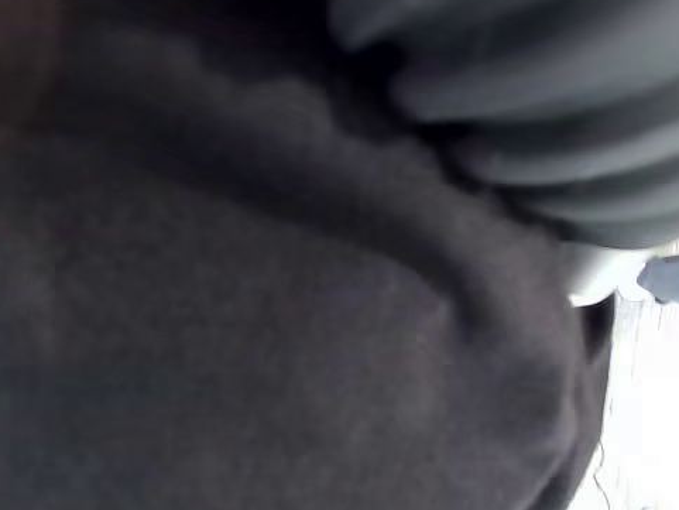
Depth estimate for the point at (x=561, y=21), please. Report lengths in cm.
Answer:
roughly 4.1cm
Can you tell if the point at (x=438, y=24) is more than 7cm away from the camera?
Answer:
no
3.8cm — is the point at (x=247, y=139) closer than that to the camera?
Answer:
no
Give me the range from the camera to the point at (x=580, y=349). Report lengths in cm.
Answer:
roughly 7.8cm
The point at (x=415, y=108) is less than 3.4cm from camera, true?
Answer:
no
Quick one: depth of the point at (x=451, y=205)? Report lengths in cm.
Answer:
roughly 6.2cm
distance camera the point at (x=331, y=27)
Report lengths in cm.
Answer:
roughly 5.3cm
